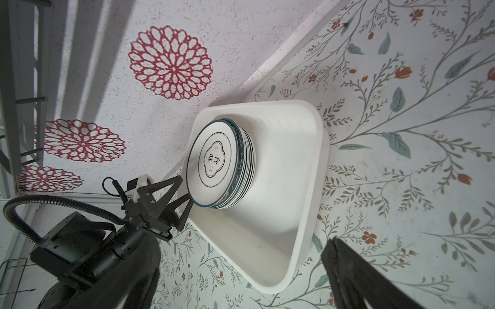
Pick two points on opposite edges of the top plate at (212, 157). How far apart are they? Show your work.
Physical size ≈ 18.5 cm
Opposite edges: (200, 205), (224, 120)
Size in the image = sqrt((224 - 200)^2 + (205 - 120)^2) = 88 px
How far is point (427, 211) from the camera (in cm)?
18.4
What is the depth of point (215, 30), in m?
0.344
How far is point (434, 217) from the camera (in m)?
0.180
